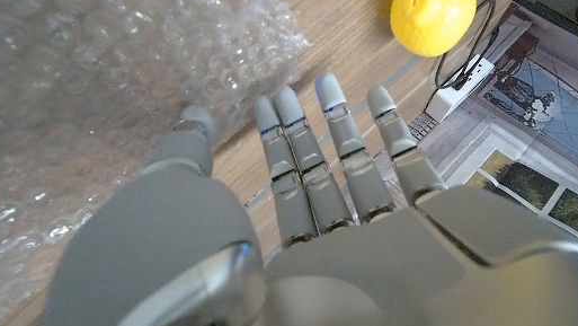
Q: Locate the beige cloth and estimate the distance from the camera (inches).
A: There isn't a beige cloth in this view.
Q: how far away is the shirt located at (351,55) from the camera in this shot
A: The camera can't see the shirt from here.
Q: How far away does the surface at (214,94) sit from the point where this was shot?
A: Approx. 6.0 inches
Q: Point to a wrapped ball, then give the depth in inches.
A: I don't see the wrapped ball anywhere in the frame.
